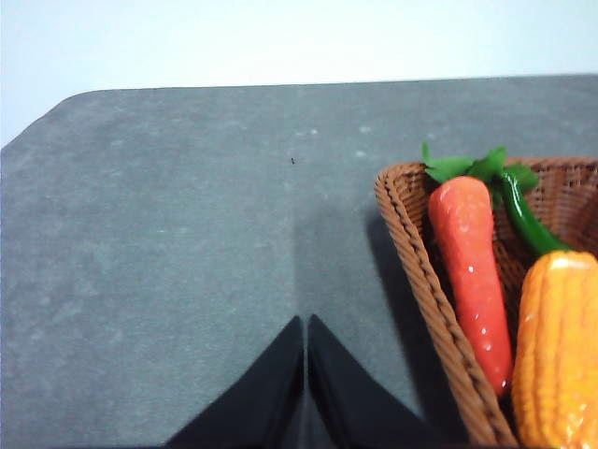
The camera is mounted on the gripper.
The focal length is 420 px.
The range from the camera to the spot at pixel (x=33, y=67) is 0.67 metres.
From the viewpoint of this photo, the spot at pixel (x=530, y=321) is 0.22 metres away.
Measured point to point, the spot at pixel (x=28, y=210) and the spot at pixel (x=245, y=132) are 0.26 metres apart.
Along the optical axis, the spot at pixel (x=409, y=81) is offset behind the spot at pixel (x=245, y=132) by 0.18 metres.
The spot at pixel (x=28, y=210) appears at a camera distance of 0.40 metres.
